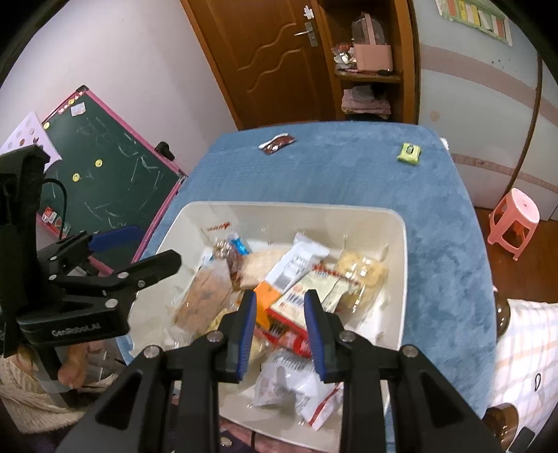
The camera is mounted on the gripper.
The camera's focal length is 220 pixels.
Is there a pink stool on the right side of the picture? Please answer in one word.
Yes
Guess how far the red packet located at <289, 335> is from the lens. Answer in centimeters.
Around 19.3 centimeters.
Give the depth of the spot at <340, 387> relative to the camera. Answer in centimeters.
Roughly 16.6 centimeters.
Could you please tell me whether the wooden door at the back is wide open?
No, it is closed.
Camera-to-spot at <356, 354> range, in centimeters?
Depth: 6.7 centimeters.
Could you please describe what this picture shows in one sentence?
A black gripper is held over a white bin of assorted packaged items on a table with a blue cover, in a room with a wooden door, a chalkboard and a pink stool.
Distance of the spot at <308, 235> from the lens, in centimeters?
The spot at <308, 235> sits about 28.8 centimeters away.
